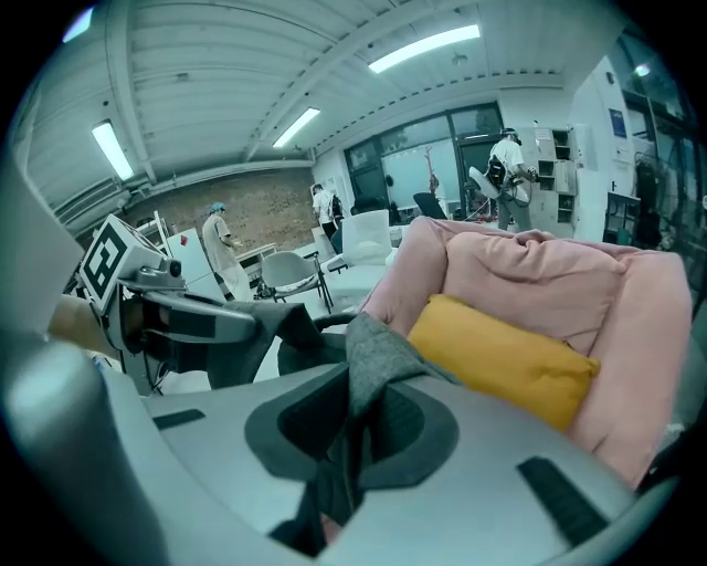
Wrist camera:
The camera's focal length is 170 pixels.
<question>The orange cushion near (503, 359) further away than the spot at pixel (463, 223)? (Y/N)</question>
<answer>N</answer>
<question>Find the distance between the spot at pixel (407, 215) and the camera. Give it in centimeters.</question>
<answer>374.0</answer>
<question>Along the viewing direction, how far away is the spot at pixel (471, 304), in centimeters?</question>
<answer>32.6</answer>
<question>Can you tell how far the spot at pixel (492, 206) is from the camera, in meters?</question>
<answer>2.376</answer>
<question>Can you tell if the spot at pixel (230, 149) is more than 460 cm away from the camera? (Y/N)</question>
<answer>N</answer>
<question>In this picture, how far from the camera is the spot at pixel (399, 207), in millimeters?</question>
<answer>3762</answer>
